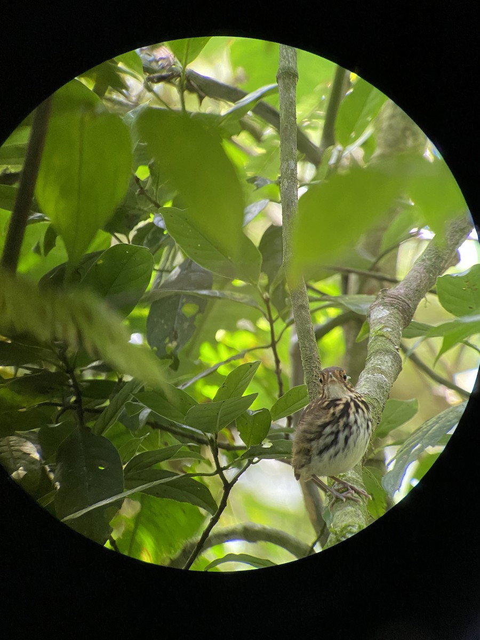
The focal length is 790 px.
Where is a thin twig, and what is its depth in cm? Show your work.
Position in the image: (215, 516)
Edge pixels: (185, 569), (249, 460)
Span in the image = √((249 - 185)² + (569 - 460)²) = 126 px
Physical span ≈ 12.8 cm
Depth = focal length · physical span / span in the image = 790 · 12.8 / 126 = 80.3 cm
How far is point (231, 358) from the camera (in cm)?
77.7
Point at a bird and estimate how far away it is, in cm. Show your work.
Position in the image: (333, 433)
Edge pixels: (326, 490), (340, 368)
Span in the image = √((340 - 326)² + (490 - 368)²) = 123 px
Physical span ≈ 12.0 cm
Depth = focal length · physical span / span in the image = 790 · 12.0 / 123 = 77.1 cm
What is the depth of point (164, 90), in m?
0.739
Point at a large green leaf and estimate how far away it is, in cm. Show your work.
Position in the image: (82, 172)
Edge pixels: (72, 263), (90, 105)
Span in the image = √((90 - 72)² + (263 - 105)²) = 159 px
Physical span ≈ 10.8 cm
Depth = focal length · physical span / span in the image = 790 · 10.8 / 159 = 53.7 cm
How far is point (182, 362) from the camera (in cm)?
80.5
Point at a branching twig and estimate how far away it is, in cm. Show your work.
Position in the image: (247, 536)
Edge pixels: (169, 563), (311, 546)
Span in the image = √((311 - 169)² + (563 - 546)²) = 143 px
Physical span ≈ 14.7 cm
Depth = focal length · physical span / span in the image = 790 · 14.7 / 143 = 81.2 cm
